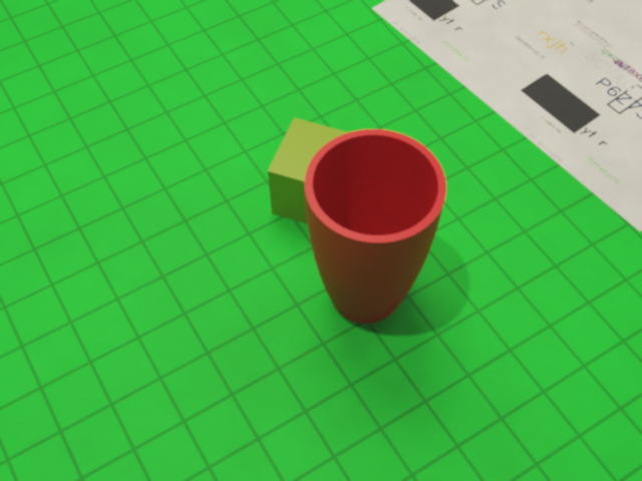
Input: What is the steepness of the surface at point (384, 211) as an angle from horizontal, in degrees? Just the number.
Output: 82
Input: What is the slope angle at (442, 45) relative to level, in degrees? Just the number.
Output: 0
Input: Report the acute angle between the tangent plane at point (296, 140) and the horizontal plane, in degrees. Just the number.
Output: 0
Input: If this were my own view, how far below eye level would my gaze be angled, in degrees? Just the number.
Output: 57
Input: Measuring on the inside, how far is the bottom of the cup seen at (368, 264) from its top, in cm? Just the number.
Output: 8.3
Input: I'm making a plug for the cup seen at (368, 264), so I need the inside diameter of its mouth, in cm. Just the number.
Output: 4.9
